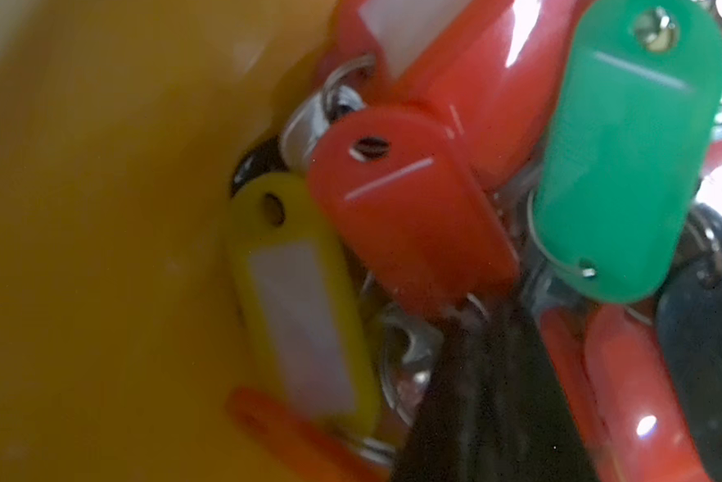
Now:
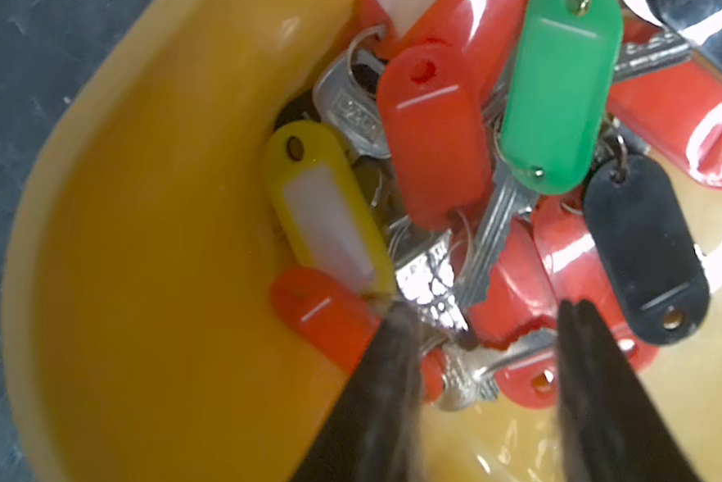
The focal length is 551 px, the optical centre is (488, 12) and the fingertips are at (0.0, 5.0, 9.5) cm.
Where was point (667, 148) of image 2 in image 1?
out of view
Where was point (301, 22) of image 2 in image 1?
[265, 42]
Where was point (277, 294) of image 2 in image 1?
[234, 408]
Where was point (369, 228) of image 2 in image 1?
[353, 330]
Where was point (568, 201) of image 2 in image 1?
[635, 307]
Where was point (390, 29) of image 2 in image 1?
[382, 62]
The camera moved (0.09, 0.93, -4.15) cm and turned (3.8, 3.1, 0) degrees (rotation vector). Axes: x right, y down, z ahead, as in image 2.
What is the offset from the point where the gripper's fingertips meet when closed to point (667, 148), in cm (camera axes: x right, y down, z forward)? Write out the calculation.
Match in image 1: out of view, so can't triangulate
Estimated depth ≈ 13.1 cm
Right of the camera ≈ 4.3 cm
Down from the camera ≈ 3.0 cm
From the fingertips = (right, down, depth) - fingertips = (4.3, 3.0, 13.1) - (0.0, 5.0, 9.5) = (4.3, -2.0, 3.6) cm
Between the fingers? no
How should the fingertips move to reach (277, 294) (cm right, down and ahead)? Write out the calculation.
Match in image 1: (234, 408)
Lens distortion: small
Without the rotation = (234, 408) rotated by (-3.8, -3.1, 0) degrees = (182, 479)
Disparity in y = 479 - 294 = 185 px
Pixels from centre = 479 - 12 = 467 px
Depth = (focal length · move down - pixels from centre · move ahead) / disparity = (551 · 0.93 - 467 · (-4.15)) / 185 = (512.43 - (-1938.05)) / 185 = 2450.48 / 185 = 13.2 cm
Right of the camera ≈ -5.1 cm
Down from the camera ≈ 6.3 cm
From the fingertips = (right, down, depth) - fingertips = (-5.1, 6.3, 13.2) - (0.0, 5.0, 9.5) = (-5.1, 1.3, 3.7) cm
Between the fingers? no
